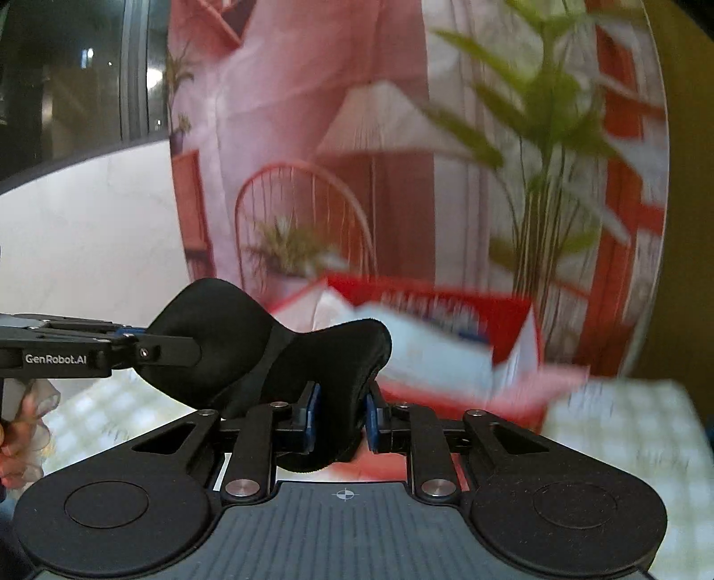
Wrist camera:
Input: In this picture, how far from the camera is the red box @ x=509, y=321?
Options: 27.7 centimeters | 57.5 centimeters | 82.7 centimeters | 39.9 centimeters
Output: 39.9 centimeters
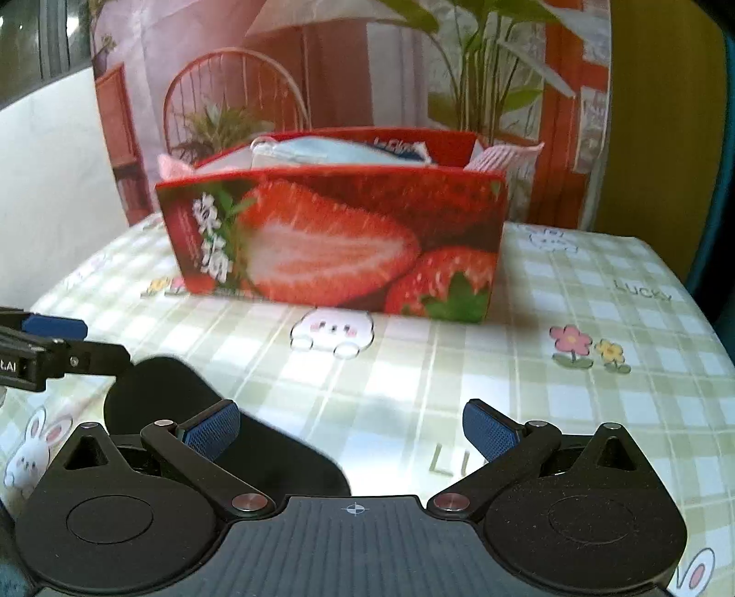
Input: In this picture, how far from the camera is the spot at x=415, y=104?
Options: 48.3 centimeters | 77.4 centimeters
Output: 48.3 centimeters
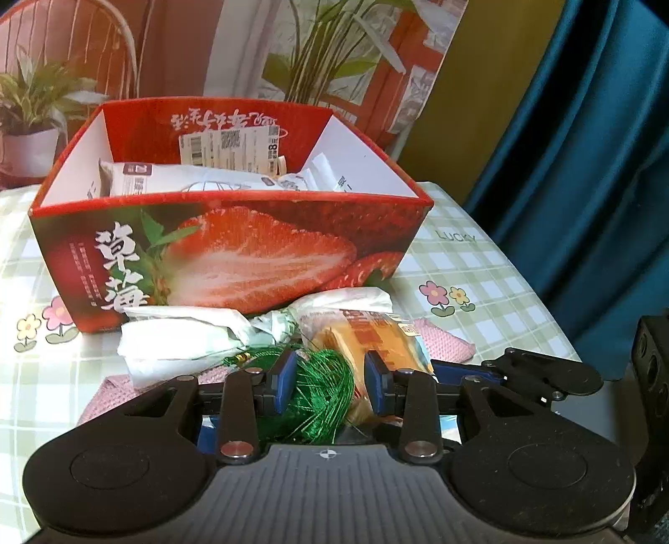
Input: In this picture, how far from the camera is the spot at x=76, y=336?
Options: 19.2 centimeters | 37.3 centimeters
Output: 19.2 centimeters
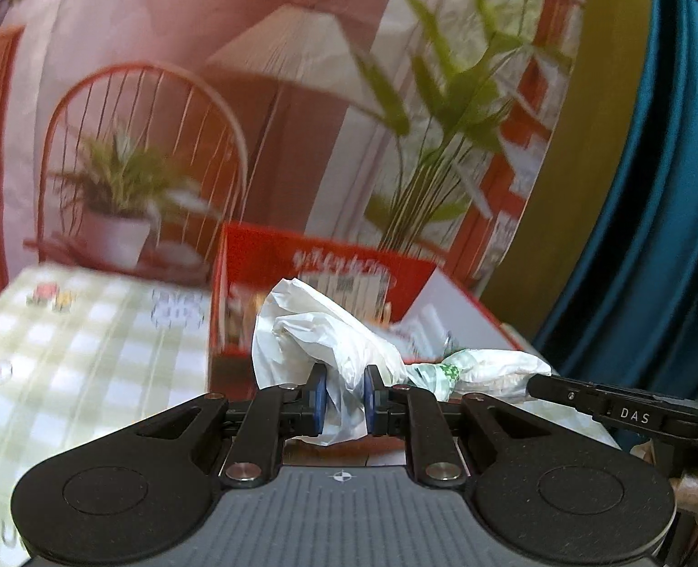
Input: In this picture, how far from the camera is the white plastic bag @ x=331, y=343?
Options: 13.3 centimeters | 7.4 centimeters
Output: 13.3 centimeters
